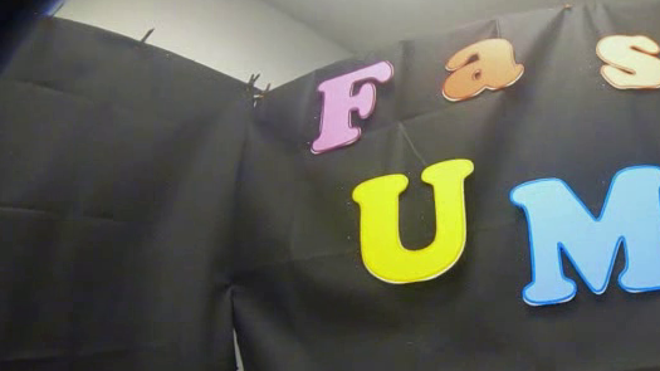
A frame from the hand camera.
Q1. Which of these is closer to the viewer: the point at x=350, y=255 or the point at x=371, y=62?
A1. the point at x=350, y=255

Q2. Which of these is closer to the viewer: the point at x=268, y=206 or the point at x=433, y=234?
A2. the point at x=433, y=234

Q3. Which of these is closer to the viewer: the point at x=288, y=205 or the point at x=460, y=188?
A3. the point at x=460, y=188

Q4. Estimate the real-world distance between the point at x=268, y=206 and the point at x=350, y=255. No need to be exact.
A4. 0.42 m

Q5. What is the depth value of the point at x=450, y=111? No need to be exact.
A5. 1.02 m

